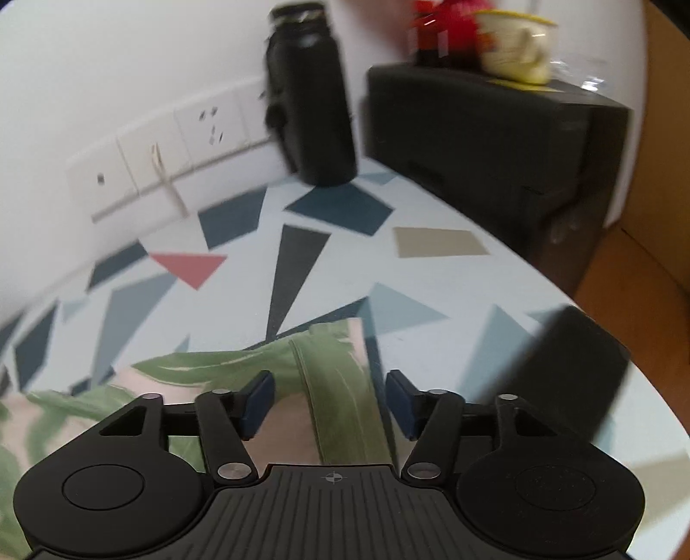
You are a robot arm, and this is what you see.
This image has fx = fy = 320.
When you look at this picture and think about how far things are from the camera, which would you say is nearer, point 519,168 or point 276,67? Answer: Point 519,168, by the look of it.
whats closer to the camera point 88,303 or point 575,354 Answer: Going with point 575,354.
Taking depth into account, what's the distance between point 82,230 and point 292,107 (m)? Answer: Somewhere around 0.341 m.
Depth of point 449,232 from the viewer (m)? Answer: About 0.301 m from the camera.
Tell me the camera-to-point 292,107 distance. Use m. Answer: The depth is 0.339 m.
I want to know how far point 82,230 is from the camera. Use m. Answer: 0.363 m.
